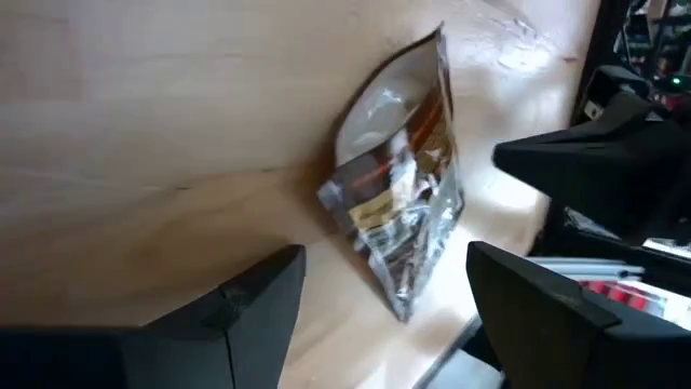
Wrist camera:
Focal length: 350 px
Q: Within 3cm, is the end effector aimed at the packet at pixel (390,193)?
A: Yes.
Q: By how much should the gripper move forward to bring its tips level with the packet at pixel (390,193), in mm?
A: About 13mm along the axis.
